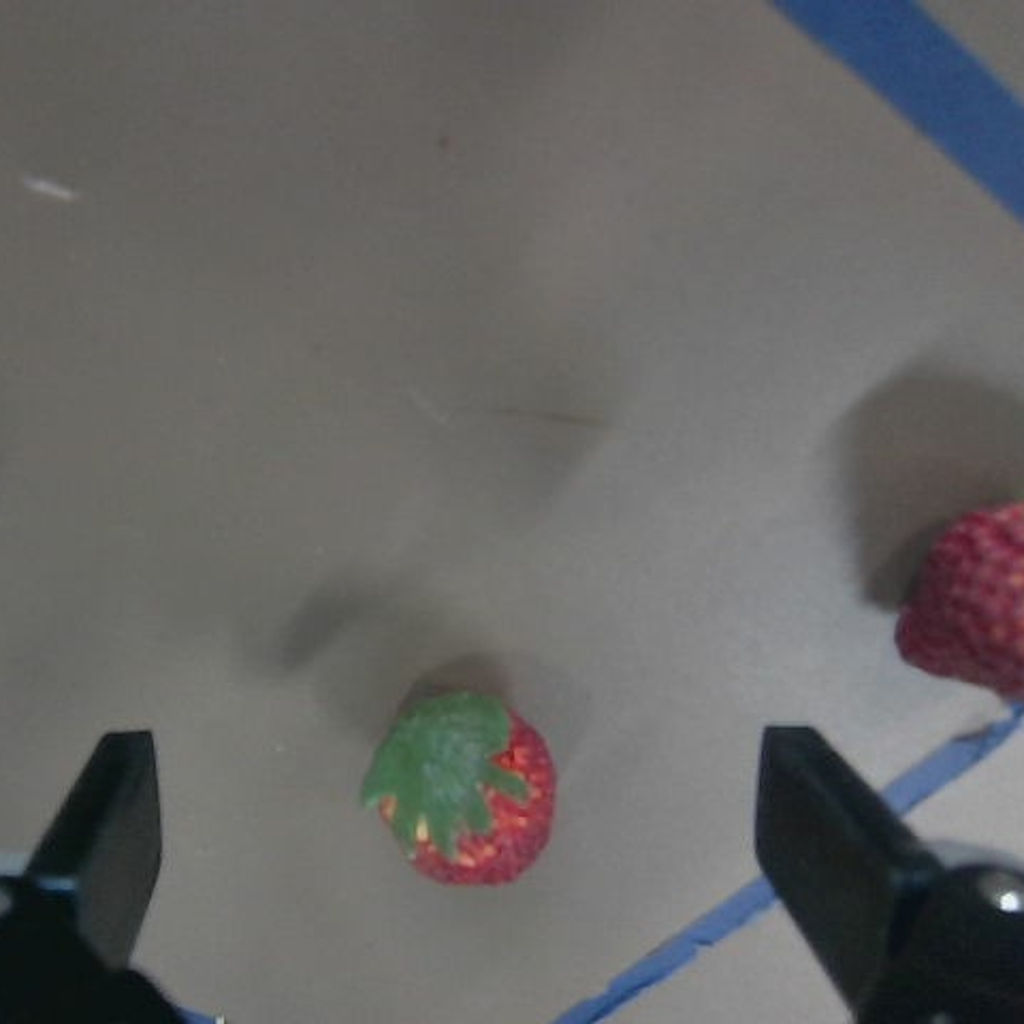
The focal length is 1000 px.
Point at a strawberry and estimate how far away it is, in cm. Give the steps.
Pixel: (461, 773)
Opposite edges: (396, 721), (534, 858)
Apparent span = √((534 - 396)² + (858 - 721)²) = 194 px
Physical span ≈ 3.1 cm
Depth = focal length × physical span / apparent span = 1000 × 3.1 / 194 = 16.0 cm
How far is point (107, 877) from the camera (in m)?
0.120
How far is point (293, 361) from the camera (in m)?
0.141
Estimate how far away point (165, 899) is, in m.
0.206
